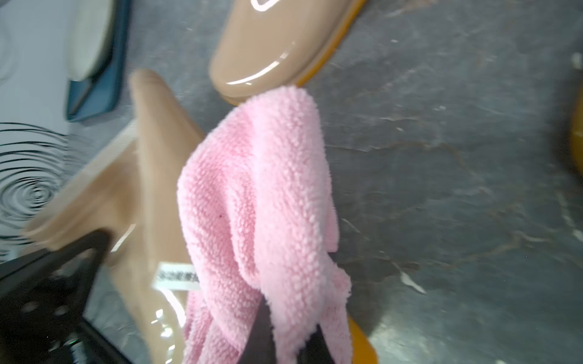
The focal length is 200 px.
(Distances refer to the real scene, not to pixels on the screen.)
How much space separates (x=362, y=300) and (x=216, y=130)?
5.93 inches

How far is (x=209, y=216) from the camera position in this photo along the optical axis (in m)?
0.080

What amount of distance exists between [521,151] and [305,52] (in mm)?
154

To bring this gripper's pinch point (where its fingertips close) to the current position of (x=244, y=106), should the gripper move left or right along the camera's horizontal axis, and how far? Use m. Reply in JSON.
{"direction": "left", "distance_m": 0.021}

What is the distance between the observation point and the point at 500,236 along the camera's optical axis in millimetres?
120

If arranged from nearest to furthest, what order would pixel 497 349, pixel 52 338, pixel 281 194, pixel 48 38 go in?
pixel 281 194 → pixel 497 349 → pixel 52 338 → pixel 48 38

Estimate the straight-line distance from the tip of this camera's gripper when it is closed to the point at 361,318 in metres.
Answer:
0.088

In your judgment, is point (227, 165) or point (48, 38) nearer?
point (227, 165)

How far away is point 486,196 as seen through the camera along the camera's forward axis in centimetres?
12.5

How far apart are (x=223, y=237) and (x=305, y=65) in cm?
15.1

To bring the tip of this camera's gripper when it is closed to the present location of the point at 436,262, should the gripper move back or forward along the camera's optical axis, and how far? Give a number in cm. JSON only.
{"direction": "forward", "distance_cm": 3.9}

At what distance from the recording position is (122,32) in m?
0.370

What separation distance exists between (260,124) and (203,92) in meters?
0.227

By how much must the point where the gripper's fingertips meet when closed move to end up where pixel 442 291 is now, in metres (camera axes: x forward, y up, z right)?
(0.036, -0.015, 0.096)

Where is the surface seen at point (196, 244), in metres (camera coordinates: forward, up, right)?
(0.081, -0.023, -0.035)

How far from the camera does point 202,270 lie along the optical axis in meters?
0.081

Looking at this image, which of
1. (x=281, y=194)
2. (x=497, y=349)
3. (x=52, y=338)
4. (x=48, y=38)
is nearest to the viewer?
(x=281, y=194)

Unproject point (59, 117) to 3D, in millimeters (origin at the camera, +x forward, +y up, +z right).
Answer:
(512, 149, -568)

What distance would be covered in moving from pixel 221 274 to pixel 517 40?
208 millimetres

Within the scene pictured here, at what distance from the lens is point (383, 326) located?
0.144m

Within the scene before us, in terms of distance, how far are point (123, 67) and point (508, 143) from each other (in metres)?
0.530

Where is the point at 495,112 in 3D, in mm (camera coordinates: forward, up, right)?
(126, 40, 131)

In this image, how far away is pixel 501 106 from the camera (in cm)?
12.5

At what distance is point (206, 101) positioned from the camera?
25.8 centimetres

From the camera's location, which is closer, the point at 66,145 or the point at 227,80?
the point at 227,80

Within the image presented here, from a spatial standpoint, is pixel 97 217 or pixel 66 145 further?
pixel 66 145

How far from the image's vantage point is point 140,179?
7.29 inches
